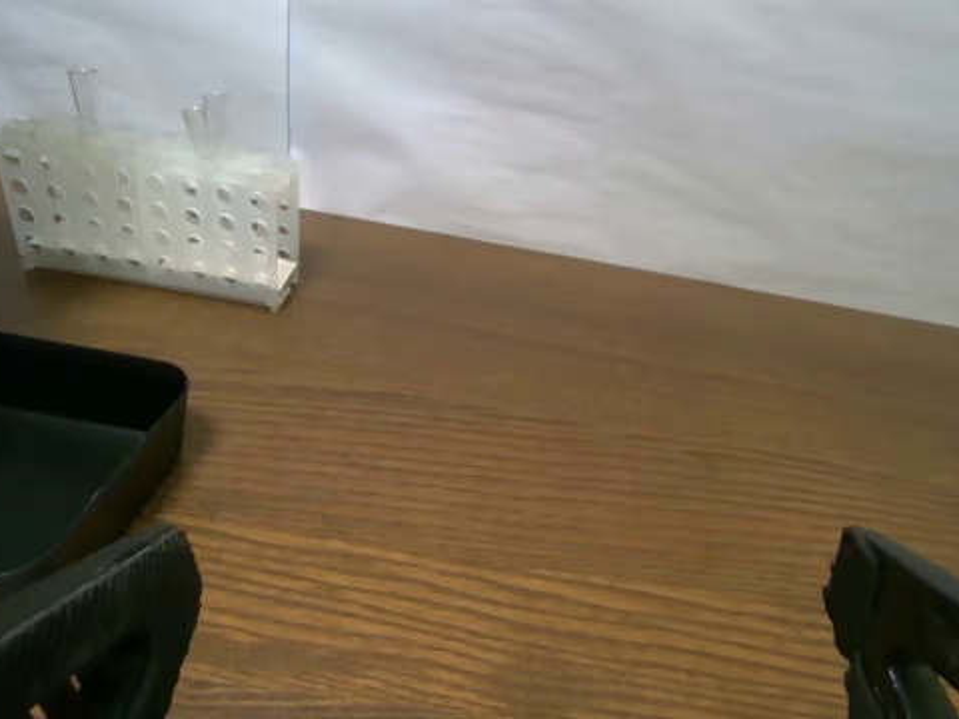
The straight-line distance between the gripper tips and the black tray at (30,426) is thirty-three centimetres.
